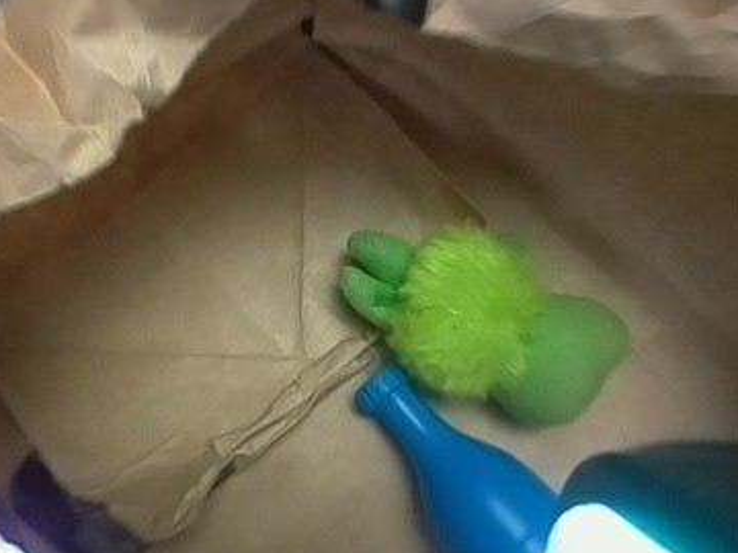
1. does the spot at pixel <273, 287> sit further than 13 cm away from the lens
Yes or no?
yes
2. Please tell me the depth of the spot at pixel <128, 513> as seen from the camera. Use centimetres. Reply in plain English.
Looks like 18.4 cm.
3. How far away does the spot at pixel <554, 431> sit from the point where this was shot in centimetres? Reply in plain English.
20.4 cm, roughly.
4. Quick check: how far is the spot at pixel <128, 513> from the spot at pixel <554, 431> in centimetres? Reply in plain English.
It's about 12.5 cm.
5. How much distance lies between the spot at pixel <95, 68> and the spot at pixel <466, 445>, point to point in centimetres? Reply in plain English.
About 13.4 cm, straight-line.
